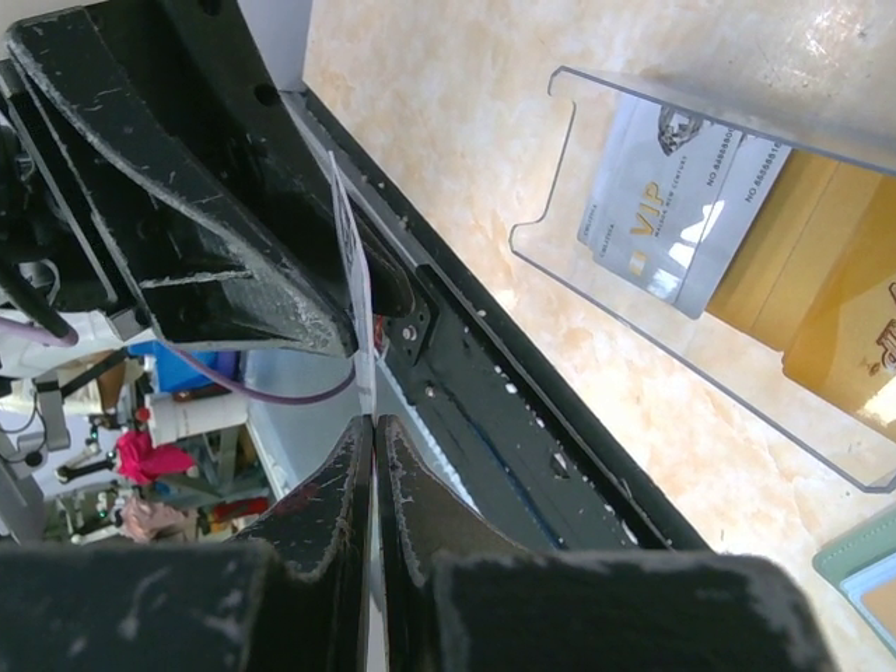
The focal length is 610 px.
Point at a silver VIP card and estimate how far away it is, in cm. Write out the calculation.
Pixel: (676, 212)
Edges: (645, 290), (705, 119)
Span in the image = √((705 - 645)² + (290 - 119)²) = 181 px
Actual span ≈ 8.2 cm
Distance from the camera = focal length × actual span / span in the image = 610 × 8.2 / 181 = 27.6 cm
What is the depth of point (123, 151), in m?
0.153
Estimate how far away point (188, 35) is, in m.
0.177
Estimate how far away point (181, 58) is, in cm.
18.2
